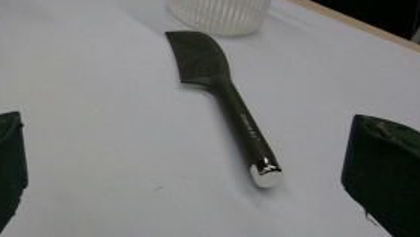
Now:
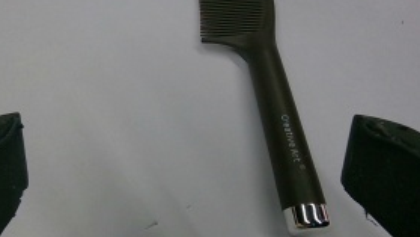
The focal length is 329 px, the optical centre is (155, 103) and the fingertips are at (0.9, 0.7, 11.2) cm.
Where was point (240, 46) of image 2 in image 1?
[207, 84]
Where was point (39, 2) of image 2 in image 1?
[58, 62]
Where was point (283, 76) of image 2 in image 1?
[240, 97]
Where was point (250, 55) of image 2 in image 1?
[216, 89]
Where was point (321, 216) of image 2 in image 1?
[273, 163]
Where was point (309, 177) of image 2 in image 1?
[262, 144]
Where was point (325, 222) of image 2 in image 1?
[278, 169]
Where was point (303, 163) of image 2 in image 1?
[258, 138]
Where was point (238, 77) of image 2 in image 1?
[209, 105]
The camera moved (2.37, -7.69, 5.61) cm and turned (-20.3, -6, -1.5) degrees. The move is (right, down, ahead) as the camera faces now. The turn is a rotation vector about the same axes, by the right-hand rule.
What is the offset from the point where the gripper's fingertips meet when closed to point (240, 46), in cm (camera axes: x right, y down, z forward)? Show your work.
Same point in image 1: (207, 84)
Lens distortion: small
With the camera's turn undone = (207, 84) rotated by (20.3, 6, 1.5) degrees = (252, -41)
Shift in y = -41 - 46 = -87 px
Pixels from centre = -41 - 103 = -144 px
Depth = (focal length · move down - pixels from centre · move ahead) / shift = (329 · (-7.69) - (-144) · 5.61) / (-87) = (-2530.01 - (-807.84)) / (-87) = -1722.17 / (-87) = 19.8 cm
Right of the camera = (x - centre x) · depth / focal length = (240 - 155) · 19.8 / 329 = 5.1 cm
Down from the camera = (y - centre y) · depth / focal length = (46 - 103) · 19.8 / 329 = -3.4 cm
From the fingertips = (right, down, depth) - fingertips = (5.1, -3.4, 19.8) - (0.9, 0.7, 11.2) = (4.2, -4.1, 8.6) cm
Between the fingers? no
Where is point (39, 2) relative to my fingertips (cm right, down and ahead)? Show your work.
Same point in image 1: (58, 62)
Lens distortion: small
With the camera's turn undone = (58, 62) rotated by (20.3, 6, 1.5) degrees = (89, -67)
Shift in y = -67 - 2 = -69 px
Pixels from centre = -67 - 103 = -170 px
Depth = (focal length · move down - pixels from centre · move ahead) / shift = (329 · (-7.69) - (-170) · 5.61) / (-69) = (-2530.01 - (-953.7)) / (-69) = -1576.31 / (-69) = 22.8 cm
Right of the camera = (x - centre x) · depth / focal length = (39 - 155) · 22.8 / 329 = -8.0 cm
Down from the camera = (y - centre y) · depth / focal length = (2 - 103) · 22.8 / 329 = -7.0 cm
From the fingertips = (right, down, depth) - fingertips = (-8.0, -7.0, 22.8) - (0.9, 0.7, 11.2) = (-8.9, -7.7, 11.6) cm
Between the fingers? no
